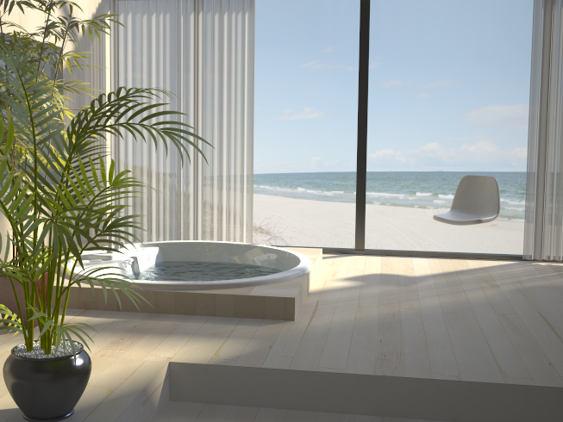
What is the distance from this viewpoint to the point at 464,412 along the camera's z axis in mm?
3134

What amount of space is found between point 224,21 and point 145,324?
2.94 metres

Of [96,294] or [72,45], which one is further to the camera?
[72,45]

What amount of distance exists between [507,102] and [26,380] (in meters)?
14.4

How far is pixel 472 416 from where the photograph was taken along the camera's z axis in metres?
3.13

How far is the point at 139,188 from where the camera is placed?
246 inches

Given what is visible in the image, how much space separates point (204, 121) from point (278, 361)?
312cm

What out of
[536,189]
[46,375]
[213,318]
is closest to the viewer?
[46,375]

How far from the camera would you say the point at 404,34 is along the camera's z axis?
15879 millimetres

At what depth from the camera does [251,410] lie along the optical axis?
10.6 ft

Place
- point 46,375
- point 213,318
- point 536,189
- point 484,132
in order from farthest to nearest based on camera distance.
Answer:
point 484,132 > point 536,189 > point 213,318 > point 46,375

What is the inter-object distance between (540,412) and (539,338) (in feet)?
2.48

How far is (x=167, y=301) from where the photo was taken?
13.5ft

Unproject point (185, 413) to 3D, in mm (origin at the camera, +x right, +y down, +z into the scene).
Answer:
(-397, 839, 3164)

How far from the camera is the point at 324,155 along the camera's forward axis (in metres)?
16.3

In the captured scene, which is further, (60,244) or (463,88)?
(463,88)

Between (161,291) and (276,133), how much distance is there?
12.2 meters

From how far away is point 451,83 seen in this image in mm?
15813

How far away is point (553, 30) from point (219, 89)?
2.57m

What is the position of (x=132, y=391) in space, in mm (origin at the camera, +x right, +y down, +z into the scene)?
(-572, 692, 2922)

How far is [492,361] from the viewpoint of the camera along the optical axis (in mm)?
3400

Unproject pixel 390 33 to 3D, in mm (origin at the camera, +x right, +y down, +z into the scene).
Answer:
(2260, -3713, 15917)

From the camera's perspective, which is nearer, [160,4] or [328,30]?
[160,4]
